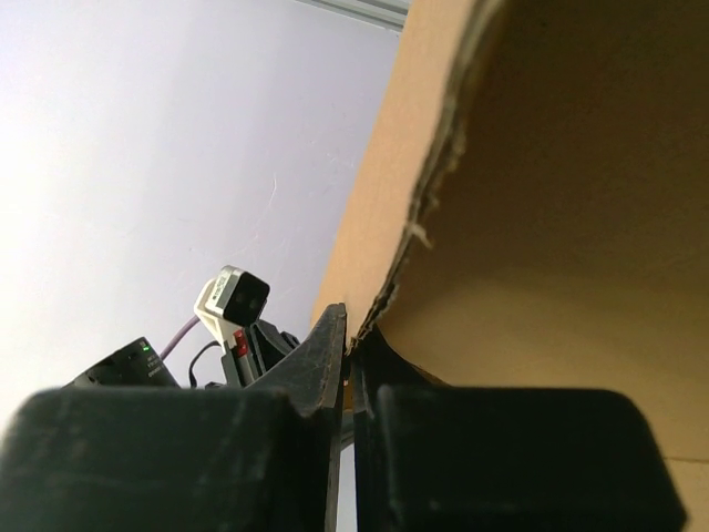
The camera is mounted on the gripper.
Q1. Estimate, in the real 3D scene, the distance from point (274, 160) to point (129, 49). Use a full sentence.
A1. The vector from point (274, 160) to point (129, 49) has a length of 10.7 inches.

Q2. Which is at a greater distance from the camera, point (274, 160) or point (493, 459)? Use a full sentence.
A2. Between point (274, 160) and point (493, 459), the object deeper in the scene is point (274, 160).

Q3. I'd like the distance from the camera to point (269, 337). Use a full sentence.
A3. The distance between the camera and point (269, 337) comes out to 12.2 inches.

Q4. How far off is point (504, 507) from whoever took this picture? Use a full sentence.
A4. Point (504, 507) is at a depth of 1.2 inches.

Q5. please estimate depth for point (129, 49)
Use a full sentence.
A5. Point (129, 49) lies at roughly 25.2 inches from the camera.

Q6. distance camera point (205, 126)
Use a full sentence.
A6. The range from the camera to point (205, 126) is 25.5 inches.

